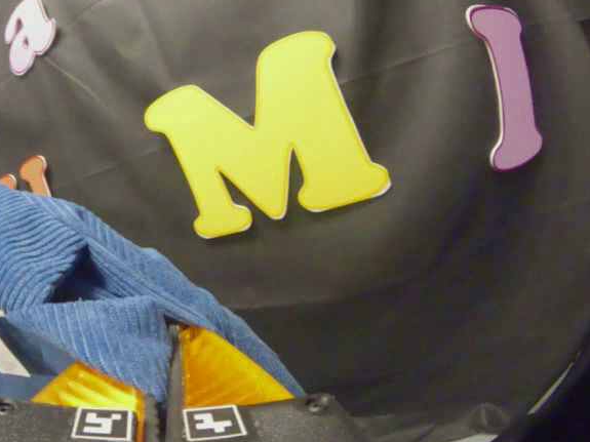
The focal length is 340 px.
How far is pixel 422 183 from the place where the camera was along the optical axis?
47.2 cm

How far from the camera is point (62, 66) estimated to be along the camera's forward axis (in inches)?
19.52

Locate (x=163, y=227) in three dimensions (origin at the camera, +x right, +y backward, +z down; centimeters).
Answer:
(-24.7, -58.3, 1.6)

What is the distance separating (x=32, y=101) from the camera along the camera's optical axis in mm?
529

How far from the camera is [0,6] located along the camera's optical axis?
1.383 feet

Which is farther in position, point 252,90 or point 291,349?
point 291,349

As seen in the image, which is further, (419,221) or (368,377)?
(368,377)

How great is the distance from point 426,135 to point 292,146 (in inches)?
8.20

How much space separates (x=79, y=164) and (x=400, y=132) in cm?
62.4

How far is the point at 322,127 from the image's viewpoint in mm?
464

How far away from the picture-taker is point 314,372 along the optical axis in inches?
25.62

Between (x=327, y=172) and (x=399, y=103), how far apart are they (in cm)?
16.2

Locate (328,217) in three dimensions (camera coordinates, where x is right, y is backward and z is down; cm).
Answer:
(5.4, -51.7, -0.5)

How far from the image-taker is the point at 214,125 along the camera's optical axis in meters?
0.491

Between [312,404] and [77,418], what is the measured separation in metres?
0.060

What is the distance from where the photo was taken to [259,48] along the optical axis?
0.442 meters

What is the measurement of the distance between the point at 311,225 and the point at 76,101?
549mm

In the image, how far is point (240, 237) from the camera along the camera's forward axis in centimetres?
56.0

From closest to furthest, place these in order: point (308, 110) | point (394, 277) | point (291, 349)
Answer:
point (308, 110) → point (394, 277) → point (291, 349)

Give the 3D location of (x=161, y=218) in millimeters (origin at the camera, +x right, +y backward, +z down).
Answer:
(-250, -579, -2)

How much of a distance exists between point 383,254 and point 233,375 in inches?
17.96

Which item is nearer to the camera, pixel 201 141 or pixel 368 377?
pixel 201 141

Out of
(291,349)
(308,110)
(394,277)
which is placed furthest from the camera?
(291,349)
